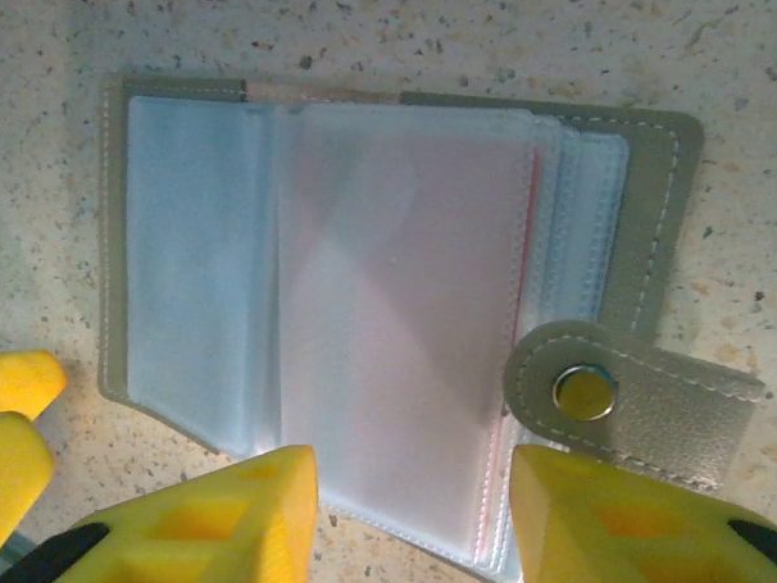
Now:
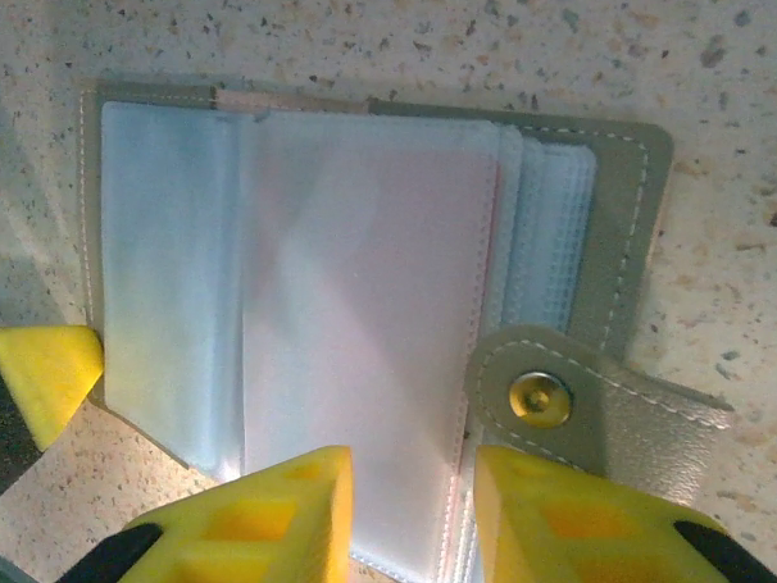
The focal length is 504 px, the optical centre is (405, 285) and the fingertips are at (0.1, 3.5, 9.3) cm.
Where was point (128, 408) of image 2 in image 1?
[153, 399]
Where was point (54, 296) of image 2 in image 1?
[70, 290]
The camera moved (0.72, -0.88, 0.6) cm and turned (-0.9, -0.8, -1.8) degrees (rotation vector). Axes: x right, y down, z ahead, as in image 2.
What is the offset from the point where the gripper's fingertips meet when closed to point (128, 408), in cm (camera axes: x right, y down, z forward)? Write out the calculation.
Same point in image 1: (153, 399)
Lens distortion: small
Corrected for the turn = (153, 399) rotated by (0.9, 0.8, 1.8) degrees = (159, 382)
Parallax in x = 159 − 128 = 31 px
Pixels from centre = 159 − 405 = -246 px
Depth = (focal length × move right − pixels from centre × move ahead) / parallax = (504 × 0.72 − (-246) × 0.6) / 31 = (362.88 − (-147.6)) / 31 = 510.48 / 31 = 16.5 cm
Right of the camera ≈ -9.2 cm
Down from the camera ≈ 4.1 cm
Offset = (right, down, depth) − fingertips = (-9.2, 4.1, 16.5) − (0.1, 3.5, 9.3) = (-9.3, 0.6, 7.2) cm
Is that point where the fingertips would close? no
